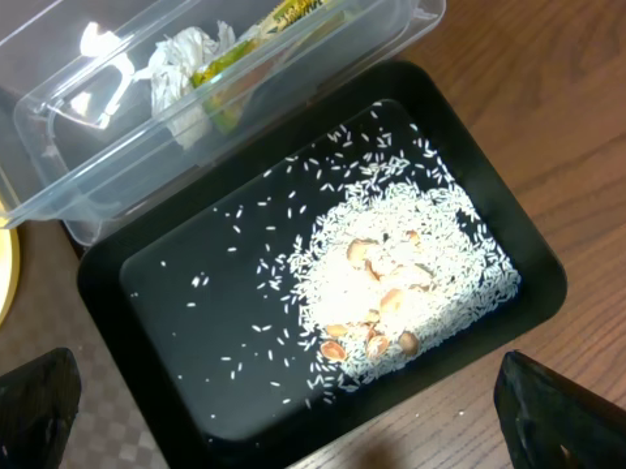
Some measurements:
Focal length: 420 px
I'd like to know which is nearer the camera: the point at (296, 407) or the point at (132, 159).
point at (132, 159)

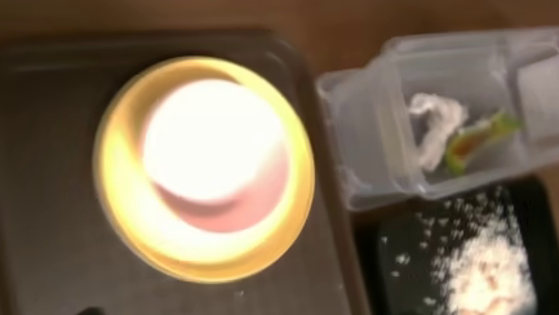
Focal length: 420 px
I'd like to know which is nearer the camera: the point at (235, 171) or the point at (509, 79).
point at (235, 171)

